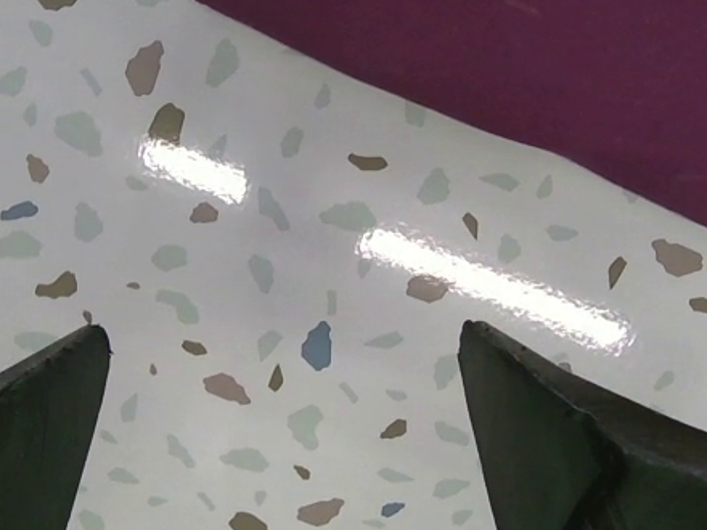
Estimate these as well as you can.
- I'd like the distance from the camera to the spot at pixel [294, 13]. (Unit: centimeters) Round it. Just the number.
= 20
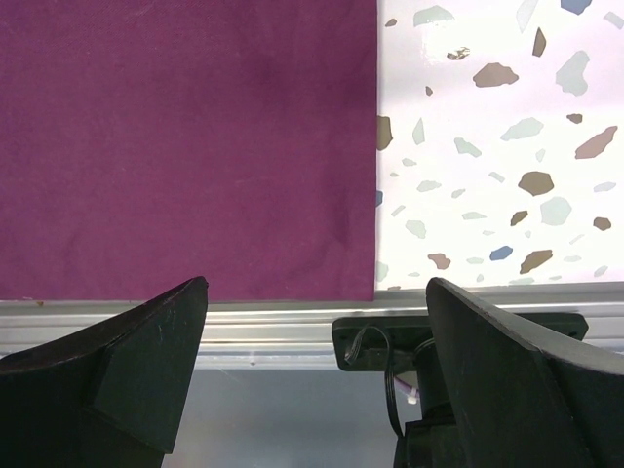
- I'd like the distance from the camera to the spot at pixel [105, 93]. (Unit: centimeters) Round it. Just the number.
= 21
